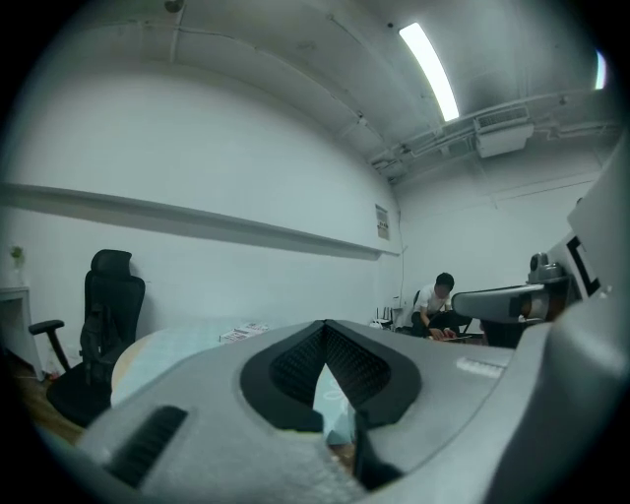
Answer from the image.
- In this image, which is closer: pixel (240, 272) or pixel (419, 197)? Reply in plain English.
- Looking at pixel (240, 272) and pixel (419, 197), what sits nearer the lens is pixel (240, 272).
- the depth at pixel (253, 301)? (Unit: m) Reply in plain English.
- The distance between the camera and pixel (253, 301) comes out to 1.10 metres.
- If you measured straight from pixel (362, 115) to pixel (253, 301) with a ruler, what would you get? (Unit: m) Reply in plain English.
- The real-world distance between pixel (362, 115) and pixel (253, 301) is approximately 2.36 metres.
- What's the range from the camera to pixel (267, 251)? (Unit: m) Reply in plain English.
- Pixel (267, 251) has a depth from the camera of 1.24 metres.
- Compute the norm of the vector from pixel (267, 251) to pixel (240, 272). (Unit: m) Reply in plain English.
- The distance from pixel (267, 251) to pixel (240, 272) is 0.28 metres.
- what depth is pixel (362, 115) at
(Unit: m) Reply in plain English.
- From the look of it, pixel (362, 115) is 1.42 metres from the camera.
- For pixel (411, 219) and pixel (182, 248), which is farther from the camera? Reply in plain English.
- Looking at pixel (411, 219) and pixel (182, 248), the one further back is pixel (411, 219).
